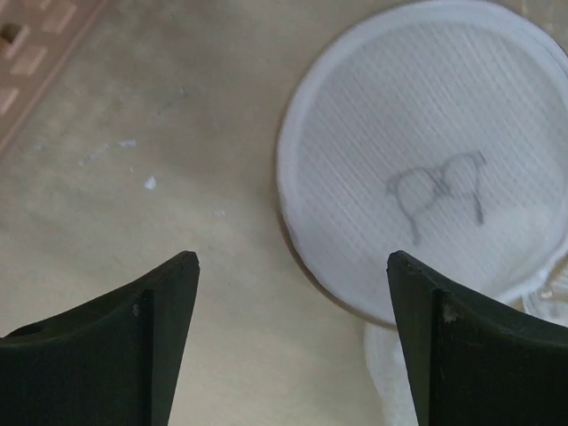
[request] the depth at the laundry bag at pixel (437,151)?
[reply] 200 mm
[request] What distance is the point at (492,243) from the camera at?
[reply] 219 mm
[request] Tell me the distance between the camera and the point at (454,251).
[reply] 217 mm
